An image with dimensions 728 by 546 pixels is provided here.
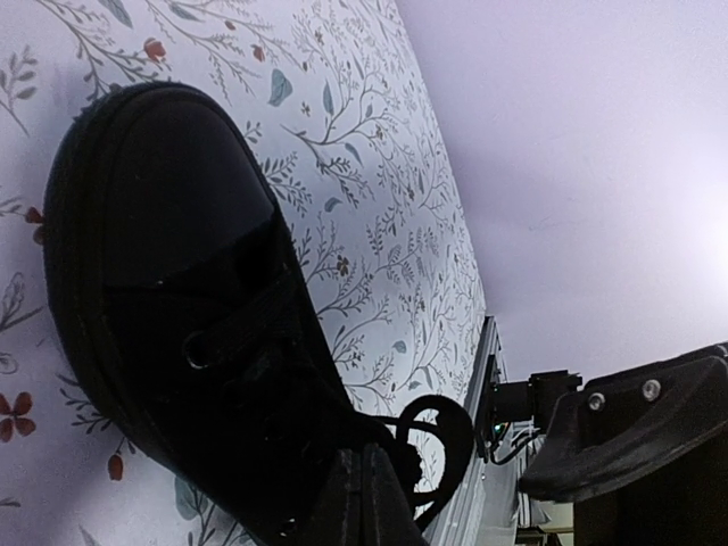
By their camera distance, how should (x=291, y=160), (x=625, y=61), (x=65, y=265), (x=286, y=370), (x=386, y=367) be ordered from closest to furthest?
(x=65, y=265) < (x=286, y=370) < (x=291, y=160) < (x=386, y=367) < (x=625, y=61)

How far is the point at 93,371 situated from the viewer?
0.073m

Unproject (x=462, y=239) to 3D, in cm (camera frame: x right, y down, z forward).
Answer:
(15.7, -4.4, 58.3)

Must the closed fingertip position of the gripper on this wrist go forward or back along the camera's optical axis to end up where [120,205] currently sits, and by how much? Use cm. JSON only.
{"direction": "back", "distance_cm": 2.3}

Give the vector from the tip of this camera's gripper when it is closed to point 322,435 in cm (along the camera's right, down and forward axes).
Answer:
(-1.1, -0.3, 1.1)

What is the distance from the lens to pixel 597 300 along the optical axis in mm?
650

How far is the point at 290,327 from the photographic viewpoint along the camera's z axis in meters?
0.107

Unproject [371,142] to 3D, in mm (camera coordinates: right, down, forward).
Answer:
(9, -106, 318)

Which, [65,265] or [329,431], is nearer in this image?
[65,265]

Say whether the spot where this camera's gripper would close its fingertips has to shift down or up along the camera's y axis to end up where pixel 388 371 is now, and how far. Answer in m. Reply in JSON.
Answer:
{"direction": "down", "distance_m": 0.022}

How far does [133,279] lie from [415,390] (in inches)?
10.67

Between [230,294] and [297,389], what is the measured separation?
0.032m

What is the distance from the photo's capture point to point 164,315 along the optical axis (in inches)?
3.04

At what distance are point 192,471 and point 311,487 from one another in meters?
0.036

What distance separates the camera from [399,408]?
0.273 m

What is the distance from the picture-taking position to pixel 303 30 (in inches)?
9.64

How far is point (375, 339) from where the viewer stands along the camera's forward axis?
26.1 centimetres

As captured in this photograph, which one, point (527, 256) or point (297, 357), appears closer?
point (297, 357)

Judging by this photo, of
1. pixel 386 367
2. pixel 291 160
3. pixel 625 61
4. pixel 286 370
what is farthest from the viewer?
pixel 625 61

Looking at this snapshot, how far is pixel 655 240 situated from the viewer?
56.8 centimetres

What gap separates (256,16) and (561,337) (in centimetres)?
74.9

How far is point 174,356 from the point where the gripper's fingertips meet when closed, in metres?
0.055

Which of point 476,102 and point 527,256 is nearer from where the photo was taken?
point 476,102

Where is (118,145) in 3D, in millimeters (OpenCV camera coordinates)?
(-52, -27, 70)

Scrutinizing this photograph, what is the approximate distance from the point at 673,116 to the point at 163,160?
0.739 meters

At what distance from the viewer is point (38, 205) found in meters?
0.084

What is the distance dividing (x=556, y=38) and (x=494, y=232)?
1.200 feet
